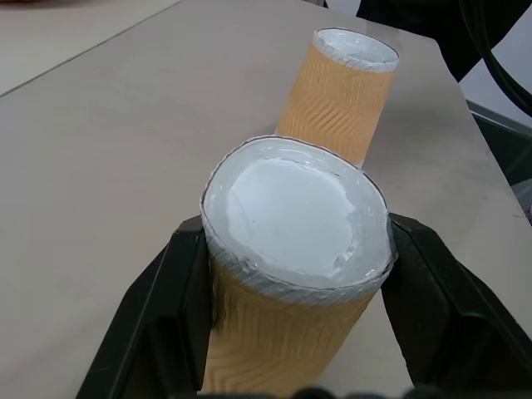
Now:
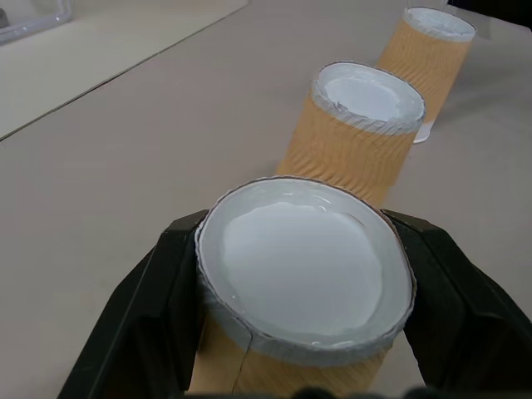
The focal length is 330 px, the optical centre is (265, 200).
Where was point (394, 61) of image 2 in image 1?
[309, 94]
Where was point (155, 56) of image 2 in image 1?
[0, 98]
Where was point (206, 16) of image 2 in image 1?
[83, 40]
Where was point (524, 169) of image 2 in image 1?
[462, 201]
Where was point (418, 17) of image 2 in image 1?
[331, 41]
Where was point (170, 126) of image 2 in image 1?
[11, 207]
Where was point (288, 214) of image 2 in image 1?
moved
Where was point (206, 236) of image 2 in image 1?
moved
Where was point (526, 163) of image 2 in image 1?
[462, 193]
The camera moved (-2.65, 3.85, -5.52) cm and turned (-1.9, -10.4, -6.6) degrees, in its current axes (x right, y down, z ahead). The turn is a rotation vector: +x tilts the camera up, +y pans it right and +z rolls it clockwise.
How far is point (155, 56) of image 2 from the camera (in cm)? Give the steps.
Same point in image 1: (0, 98)
Lens distortion: too large to triangulate
Estimated depth ~ 30.4 cm
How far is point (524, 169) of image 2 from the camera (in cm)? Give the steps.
Same point in image 1: (462, 201)
Lens distortion: small
With the camera's turn undone = (462, 201) rotated by (1.9, 10.4, 6.6) degrees = (553, 219)
Parallax in y = 219 - 169 = 50 px
Pixels from centre = 219 - 200 = 19 px
Depth = (focal length * move down - pixels from centre * move ahead) / parallax = (330 * 3.85 - 19 * (-5.52)) / 50 = (1270.5 - (-104.88)) / 50 = 1375.38 / 50 = 27.5 cm
